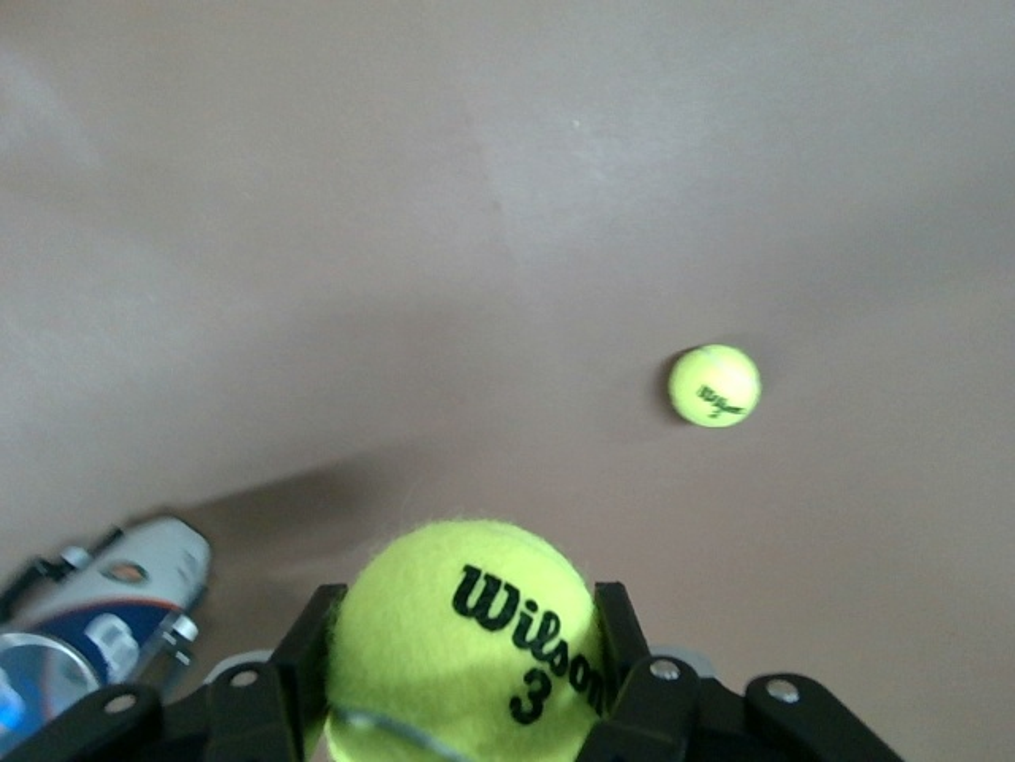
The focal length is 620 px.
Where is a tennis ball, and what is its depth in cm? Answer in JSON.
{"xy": [463, 637], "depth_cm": 11.6}
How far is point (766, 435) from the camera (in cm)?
55.4
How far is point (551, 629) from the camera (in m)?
0.12
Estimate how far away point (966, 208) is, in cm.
52.5
